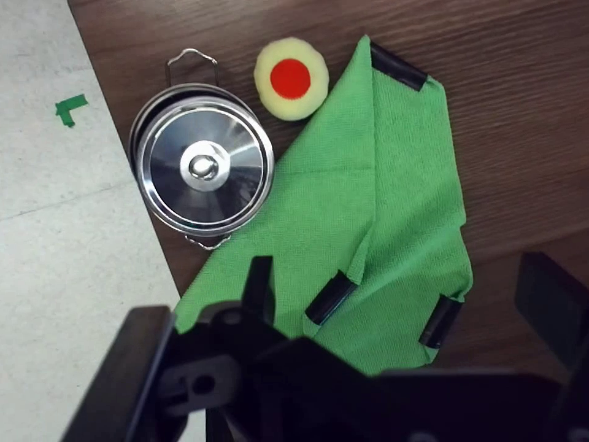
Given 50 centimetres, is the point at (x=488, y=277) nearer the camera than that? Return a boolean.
true
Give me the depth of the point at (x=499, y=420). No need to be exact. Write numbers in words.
eight centimetres
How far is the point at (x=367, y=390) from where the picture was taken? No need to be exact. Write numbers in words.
eight centimetres
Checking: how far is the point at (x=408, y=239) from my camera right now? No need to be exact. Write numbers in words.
thirty-five centimetres
